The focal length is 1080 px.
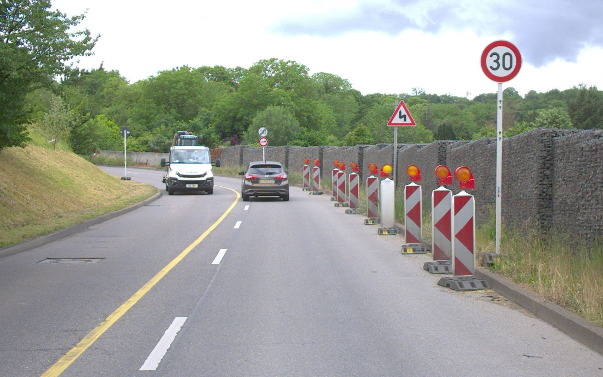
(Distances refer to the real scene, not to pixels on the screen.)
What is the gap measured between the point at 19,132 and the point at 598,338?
816 inches

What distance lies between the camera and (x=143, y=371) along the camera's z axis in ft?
27.1

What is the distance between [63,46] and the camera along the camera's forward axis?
85.6ft

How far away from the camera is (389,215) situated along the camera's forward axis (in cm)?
2385

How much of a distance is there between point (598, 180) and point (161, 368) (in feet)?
22.7

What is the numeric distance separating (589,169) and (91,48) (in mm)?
15868

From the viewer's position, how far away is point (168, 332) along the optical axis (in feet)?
33.4

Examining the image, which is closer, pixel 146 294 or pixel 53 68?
pixel 146 294

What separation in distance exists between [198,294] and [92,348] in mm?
3986

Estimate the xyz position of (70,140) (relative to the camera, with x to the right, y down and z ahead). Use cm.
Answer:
(-1021, -197, 4800)

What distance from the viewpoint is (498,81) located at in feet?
48.8

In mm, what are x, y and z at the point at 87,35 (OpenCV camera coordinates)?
(-5784, -4044, 29360)

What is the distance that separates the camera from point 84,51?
87.3 feet

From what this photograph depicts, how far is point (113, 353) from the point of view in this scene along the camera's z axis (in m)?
9.04

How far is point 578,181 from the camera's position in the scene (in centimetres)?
1486

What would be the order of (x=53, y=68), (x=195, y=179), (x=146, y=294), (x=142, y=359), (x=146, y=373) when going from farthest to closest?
(x=195, y=179)
(x=53, y=68)
(x=146, y=294)
(x=142, y=359)
(x=146, y=373)

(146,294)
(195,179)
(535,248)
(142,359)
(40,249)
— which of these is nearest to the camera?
(142,359)

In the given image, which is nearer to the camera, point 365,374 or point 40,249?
point 365,374

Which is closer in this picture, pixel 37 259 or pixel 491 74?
pixel 491 74

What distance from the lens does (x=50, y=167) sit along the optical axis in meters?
38.0

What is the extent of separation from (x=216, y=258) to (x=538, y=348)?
9.63 m

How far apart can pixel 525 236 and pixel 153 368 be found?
290 inches

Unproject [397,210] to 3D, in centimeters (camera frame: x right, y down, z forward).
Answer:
(217, 57, 2385)
